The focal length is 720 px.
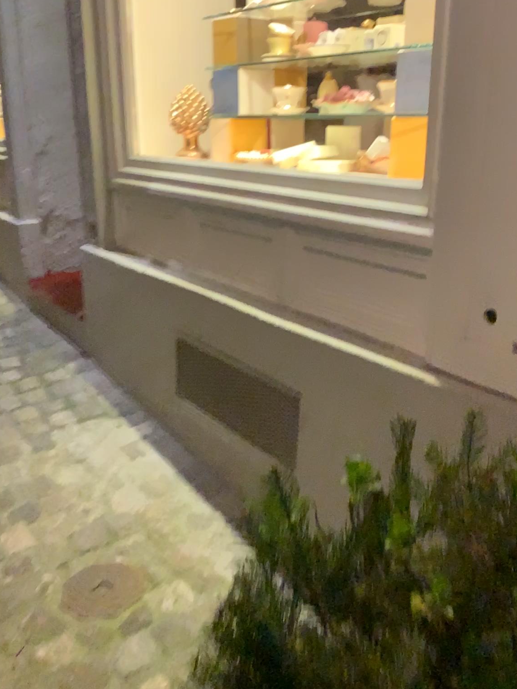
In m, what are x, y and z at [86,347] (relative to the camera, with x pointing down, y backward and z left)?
(0.01, -2.94, 0.70)

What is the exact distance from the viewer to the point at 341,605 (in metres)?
0.88

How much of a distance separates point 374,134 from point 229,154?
2.19 feet

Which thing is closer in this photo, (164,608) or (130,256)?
(164,608)

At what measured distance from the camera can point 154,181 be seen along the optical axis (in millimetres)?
2338

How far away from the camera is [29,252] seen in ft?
11.4

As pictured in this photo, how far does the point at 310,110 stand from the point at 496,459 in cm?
158

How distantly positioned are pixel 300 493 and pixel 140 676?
1.86 feet

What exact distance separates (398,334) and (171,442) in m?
1.07

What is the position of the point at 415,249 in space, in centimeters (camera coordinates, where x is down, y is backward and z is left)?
(-19, -146, -32)

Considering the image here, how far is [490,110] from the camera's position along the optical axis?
123cm

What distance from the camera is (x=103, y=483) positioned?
215cm

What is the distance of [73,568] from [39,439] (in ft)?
2.19

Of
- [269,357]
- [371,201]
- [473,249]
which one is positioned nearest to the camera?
[473,249]

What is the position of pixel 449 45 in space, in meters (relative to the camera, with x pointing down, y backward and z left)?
(-0.53, -1.30, -0.34)

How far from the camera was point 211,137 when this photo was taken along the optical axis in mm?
2459

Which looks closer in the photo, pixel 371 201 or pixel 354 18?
pixel 371 201

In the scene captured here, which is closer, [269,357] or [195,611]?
[195,611]

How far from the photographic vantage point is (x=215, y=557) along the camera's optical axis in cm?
184

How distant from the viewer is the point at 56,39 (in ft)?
10.9

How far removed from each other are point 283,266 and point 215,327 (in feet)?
1.00

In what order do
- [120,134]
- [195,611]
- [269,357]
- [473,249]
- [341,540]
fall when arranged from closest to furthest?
1. [341,540]
2. [473,249]
3. [195,611]
4. [269,357]
5. [120,134]

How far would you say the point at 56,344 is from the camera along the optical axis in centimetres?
307
